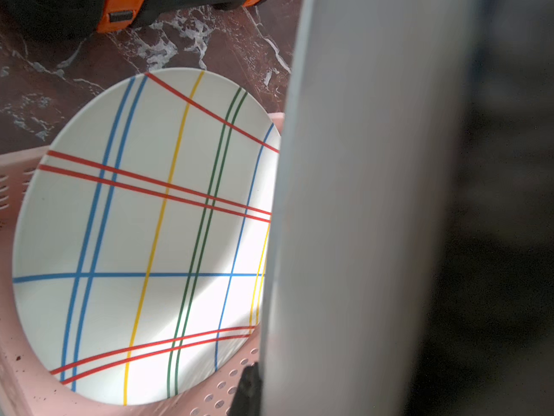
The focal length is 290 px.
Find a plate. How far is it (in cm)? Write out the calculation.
Position in the image: (141, 237)
Endpoints: (123, 404), (160, 70)
Size in pixels = √((160 - 123)² + (404 - 70)²) = 336 px
True size ≈ 22.4 cm
Depth = focal length · true size / size in pixels = 290 · 22.4 / 336 = 19.3 cm
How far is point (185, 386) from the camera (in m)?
0.26
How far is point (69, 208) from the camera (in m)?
0.17
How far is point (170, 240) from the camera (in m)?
0.23
